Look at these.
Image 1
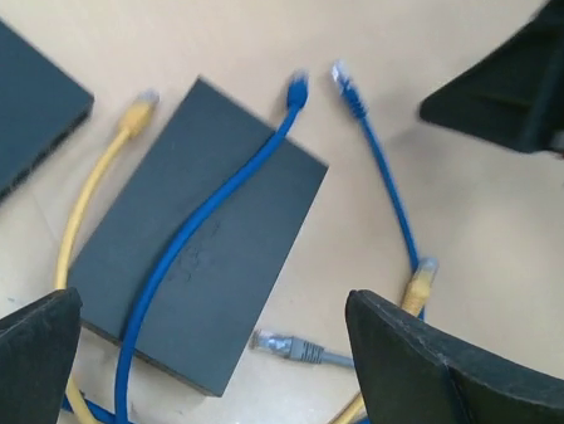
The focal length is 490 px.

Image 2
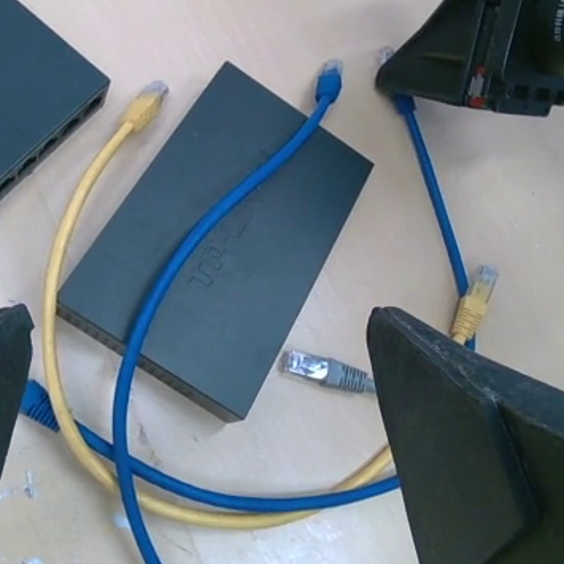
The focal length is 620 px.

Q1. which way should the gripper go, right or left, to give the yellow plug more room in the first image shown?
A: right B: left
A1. A

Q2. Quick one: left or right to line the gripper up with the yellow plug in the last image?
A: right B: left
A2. B

